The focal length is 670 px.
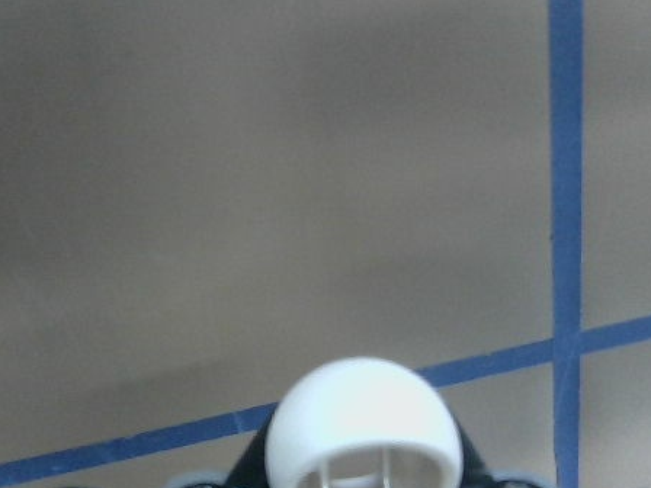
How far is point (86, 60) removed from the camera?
182 mm

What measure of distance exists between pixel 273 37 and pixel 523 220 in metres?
0.10

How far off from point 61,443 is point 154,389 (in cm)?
3.8

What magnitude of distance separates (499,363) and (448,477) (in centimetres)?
11.9

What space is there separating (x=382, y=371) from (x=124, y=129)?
104mm

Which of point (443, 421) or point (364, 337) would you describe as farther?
point (364, 337)

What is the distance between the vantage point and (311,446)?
12.5 centimetres

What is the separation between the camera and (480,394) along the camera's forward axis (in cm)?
23.9

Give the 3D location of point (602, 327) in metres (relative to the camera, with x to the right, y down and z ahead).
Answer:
(0.096, 0.029, 0.236)

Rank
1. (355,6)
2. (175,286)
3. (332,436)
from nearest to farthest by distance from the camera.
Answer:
(332,436) → (355,6) → (175,286)

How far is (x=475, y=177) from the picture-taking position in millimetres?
210

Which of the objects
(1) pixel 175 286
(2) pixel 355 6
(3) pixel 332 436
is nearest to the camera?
(3) pixel 332 436

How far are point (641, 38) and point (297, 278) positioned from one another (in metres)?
0.12

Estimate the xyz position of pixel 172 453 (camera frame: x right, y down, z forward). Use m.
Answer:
(-0.054, 0.074, 0.231)

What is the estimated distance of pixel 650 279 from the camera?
23.2cm

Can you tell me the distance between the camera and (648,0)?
19.9 cm

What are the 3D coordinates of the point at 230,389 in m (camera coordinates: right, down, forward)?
(-0.032, 0.049, 0.223)

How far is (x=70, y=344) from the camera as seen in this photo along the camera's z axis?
0.21 m

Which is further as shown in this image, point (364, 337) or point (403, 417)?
point (364, 337)

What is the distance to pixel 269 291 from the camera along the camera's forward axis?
0.21 m

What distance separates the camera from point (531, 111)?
0.20m

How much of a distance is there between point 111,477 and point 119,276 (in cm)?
7.7

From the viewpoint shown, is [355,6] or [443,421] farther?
[355,6]
